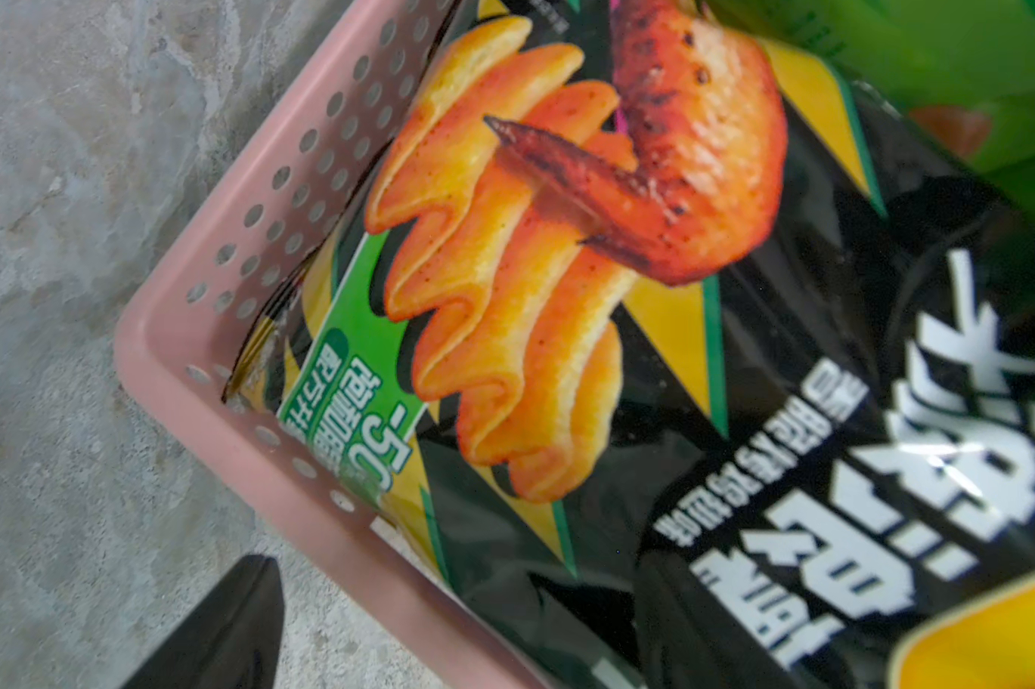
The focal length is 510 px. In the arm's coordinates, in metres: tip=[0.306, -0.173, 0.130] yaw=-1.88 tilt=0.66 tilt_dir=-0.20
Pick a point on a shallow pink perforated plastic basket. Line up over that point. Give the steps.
Shallow pink perforated plastic basket: at (271, 209)
Where the gripper would land: (462, 558)
Error right in the image ≈ -0.068 m
Error up in the image ≈ 0.091 m
Image right, in the arm's axes = (cos(yaw), sin(yaw)) = (cos(-1.88), sin(-1.88)) = (-0.304, -0.953)
Image up, in the arm's axes = (-sin(yaw), cos(yaw)) = (0.953, -0.304)
Move = error right × image right + error up × image up = -0.068 × (-0.304, -0.953) + 0.091 × (0.953, -0.304) = (0.107, 0.037) m
Goal = tip + move = (0.306, -0.173) + (0.107, 0.037) = (0.413, -0.136) m
Length of the move = √(0.107² + 0.037²) = 0.113 m
Lined up already (within 0.02 m)? 0.113 ≥ 0.02, so no
